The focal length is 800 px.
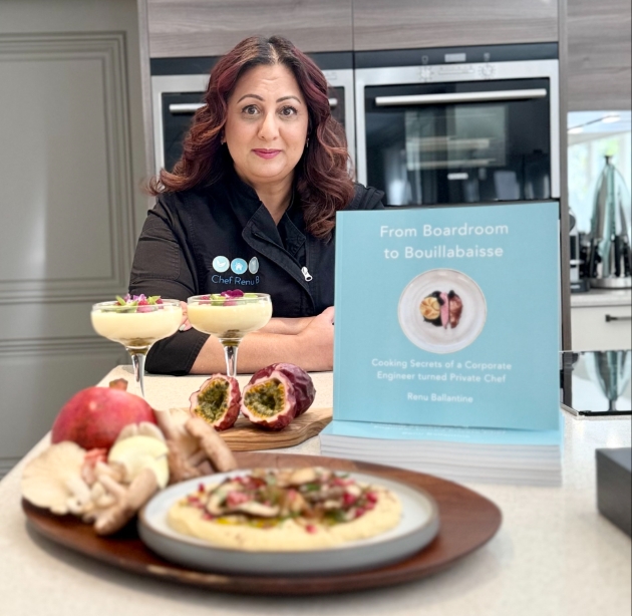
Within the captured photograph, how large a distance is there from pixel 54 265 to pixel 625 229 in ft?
8.78

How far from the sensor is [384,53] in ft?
9.96

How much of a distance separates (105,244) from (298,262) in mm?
1977

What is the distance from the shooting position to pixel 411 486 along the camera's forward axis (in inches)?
26.9

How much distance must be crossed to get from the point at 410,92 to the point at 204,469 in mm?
2491

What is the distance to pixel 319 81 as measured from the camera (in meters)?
2.11

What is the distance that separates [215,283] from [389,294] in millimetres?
1153

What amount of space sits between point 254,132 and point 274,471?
149 centimetres

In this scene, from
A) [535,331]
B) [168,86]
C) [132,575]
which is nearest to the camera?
[132,575]

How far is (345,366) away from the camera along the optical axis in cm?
94

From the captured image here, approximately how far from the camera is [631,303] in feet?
10.6

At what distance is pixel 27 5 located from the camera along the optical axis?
12.2 feet

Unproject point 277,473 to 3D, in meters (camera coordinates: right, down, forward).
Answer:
(-0.03, 0.14, 0.68)

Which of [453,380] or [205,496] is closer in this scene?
[205,496]

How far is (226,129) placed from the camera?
2.10 metres

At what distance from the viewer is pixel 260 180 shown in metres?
2.08

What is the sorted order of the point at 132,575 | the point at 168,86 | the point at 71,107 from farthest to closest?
the point at 71,107 > the point at 168,86 > the point at 132,575

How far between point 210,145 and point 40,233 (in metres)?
1.98

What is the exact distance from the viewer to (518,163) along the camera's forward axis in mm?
3074

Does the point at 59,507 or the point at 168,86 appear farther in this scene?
the point at 168,86

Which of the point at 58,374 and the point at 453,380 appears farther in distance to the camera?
the point at 58,374

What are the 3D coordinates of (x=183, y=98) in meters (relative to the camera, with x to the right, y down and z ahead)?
(-0.50, -0.79, 3.02)

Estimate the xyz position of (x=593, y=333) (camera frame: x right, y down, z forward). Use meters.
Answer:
(1.12, 0.10, 3.25)
